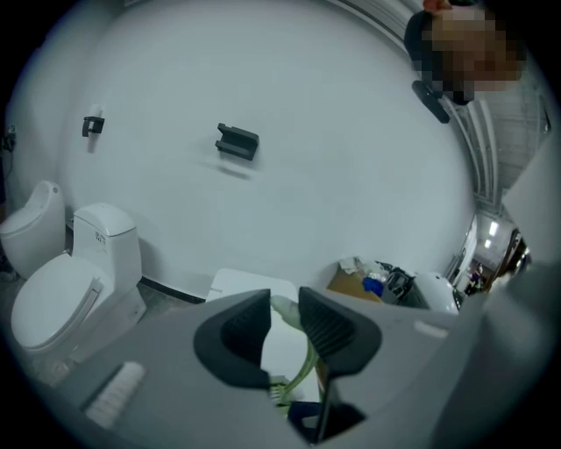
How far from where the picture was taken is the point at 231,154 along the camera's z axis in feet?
1.81

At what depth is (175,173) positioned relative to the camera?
1.738ft

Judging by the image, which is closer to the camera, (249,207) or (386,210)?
(249,207)

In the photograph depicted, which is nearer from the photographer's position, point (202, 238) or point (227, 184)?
point (227, 184)

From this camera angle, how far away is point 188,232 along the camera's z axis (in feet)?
2.09

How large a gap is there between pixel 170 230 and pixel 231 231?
14.72 inches

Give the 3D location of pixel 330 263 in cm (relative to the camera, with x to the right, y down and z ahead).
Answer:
(31.0, 26.4, 83.2)

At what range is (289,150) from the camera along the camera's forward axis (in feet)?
1.90

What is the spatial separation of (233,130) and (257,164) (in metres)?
0.18

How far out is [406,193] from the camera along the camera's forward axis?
0.73m

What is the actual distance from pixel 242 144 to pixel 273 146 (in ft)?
0.48

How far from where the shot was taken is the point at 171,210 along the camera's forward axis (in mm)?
582

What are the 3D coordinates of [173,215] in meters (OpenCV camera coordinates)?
(-0.606, -0.048, 0.592)

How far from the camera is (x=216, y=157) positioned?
21.43 inches

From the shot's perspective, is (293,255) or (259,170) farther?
(293,255)

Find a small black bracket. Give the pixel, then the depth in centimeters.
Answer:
(238, 141), 51.0 centimeters

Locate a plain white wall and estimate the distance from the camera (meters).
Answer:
(307, 115), 0.528 meters

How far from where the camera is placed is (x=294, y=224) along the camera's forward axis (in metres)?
0.70

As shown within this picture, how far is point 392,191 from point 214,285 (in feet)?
3.74
